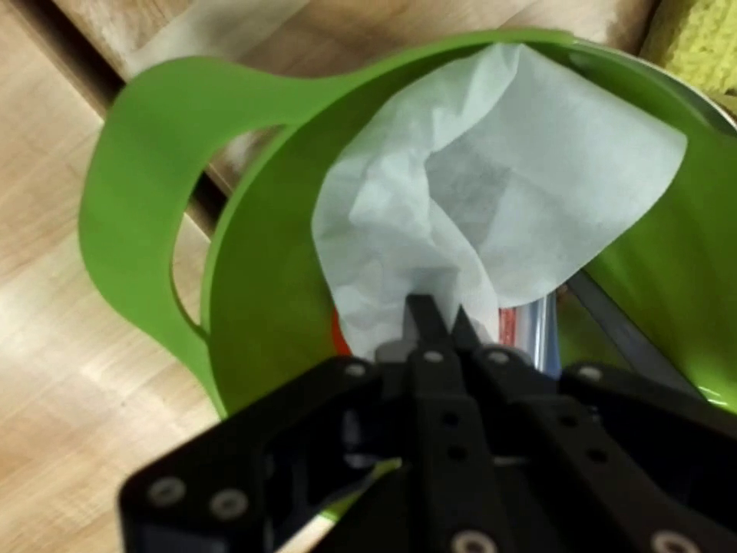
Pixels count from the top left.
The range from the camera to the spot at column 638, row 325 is 23 cm.
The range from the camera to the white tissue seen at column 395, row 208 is 17 cm.
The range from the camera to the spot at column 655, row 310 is 22 cm.
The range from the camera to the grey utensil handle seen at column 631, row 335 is 22 cm.
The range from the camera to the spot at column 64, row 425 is 30 cm.
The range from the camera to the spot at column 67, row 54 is 23 cm.
